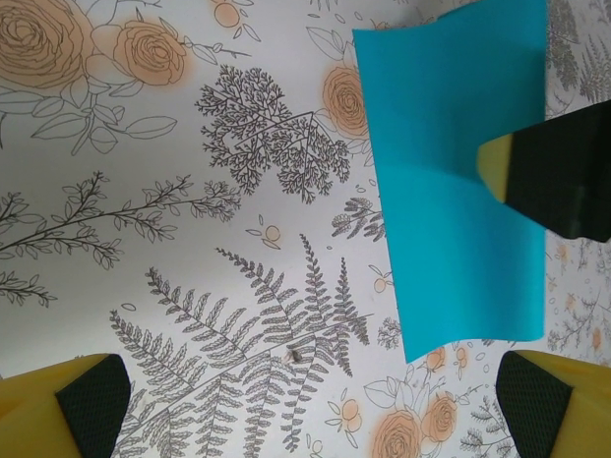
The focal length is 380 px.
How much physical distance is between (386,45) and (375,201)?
0.315ft

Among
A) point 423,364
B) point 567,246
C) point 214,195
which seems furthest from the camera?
point 567,246

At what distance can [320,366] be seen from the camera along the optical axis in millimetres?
188

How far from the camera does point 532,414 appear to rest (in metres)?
0.080

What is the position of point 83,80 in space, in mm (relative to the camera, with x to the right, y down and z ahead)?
(-82, -55, 139)

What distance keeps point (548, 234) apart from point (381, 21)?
0.238 meters

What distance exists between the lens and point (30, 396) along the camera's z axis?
69mm

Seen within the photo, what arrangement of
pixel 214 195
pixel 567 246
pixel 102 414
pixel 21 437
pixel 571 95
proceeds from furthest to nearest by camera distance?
pixel 571 95 → pixel 567 246 → pixel 214 195 → pixel 102 414 → pixel 21 437

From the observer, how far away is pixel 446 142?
0.234 meters

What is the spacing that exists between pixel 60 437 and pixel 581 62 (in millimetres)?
539

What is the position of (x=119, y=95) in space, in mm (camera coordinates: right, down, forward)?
(-71, -51, 146)

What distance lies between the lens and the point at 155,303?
147 millimetres

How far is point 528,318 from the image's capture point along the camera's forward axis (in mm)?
230

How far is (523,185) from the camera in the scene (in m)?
0.185

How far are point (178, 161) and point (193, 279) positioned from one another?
0.160 ft

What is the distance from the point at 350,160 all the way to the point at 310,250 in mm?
57

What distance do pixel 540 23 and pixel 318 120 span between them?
125 millimetres

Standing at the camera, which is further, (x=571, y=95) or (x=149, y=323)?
(x=571, y=95)

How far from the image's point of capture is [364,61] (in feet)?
0.728

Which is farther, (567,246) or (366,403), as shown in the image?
(567,246)

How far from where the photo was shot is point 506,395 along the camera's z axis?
9.0cm

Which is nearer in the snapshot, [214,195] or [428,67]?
[214,195]

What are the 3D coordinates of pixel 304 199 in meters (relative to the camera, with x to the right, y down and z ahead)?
(-0.001, -0.015, 0.191)
